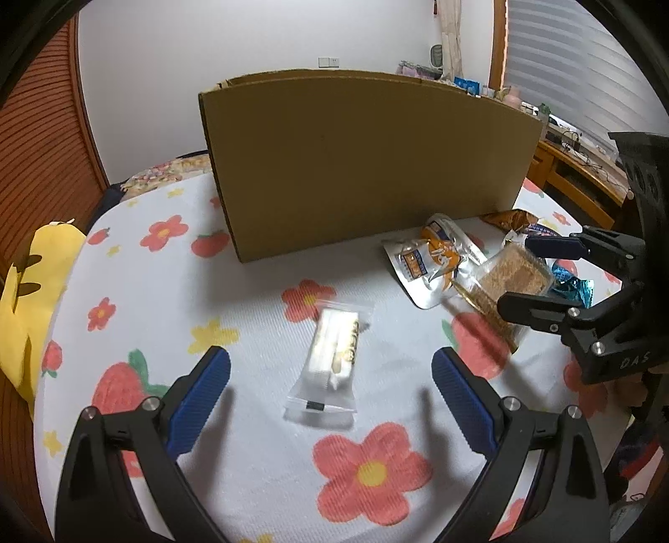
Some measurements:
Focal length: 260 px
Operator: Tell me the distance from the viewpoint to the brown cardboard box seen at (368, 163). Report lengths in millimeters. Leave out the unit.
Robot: 149
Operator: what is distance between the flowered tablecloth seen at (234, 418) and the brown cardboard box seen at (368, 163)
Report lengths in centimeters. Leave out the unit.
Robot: 16.4
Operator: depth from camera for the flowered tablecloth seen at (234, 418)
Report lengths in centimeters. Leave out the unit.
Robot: 10.6
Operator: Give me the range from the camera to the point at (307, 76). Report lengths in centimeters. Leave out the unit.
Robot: 26.3
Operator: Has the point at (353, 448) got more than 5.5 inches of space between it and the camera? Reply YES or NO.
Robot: NO.
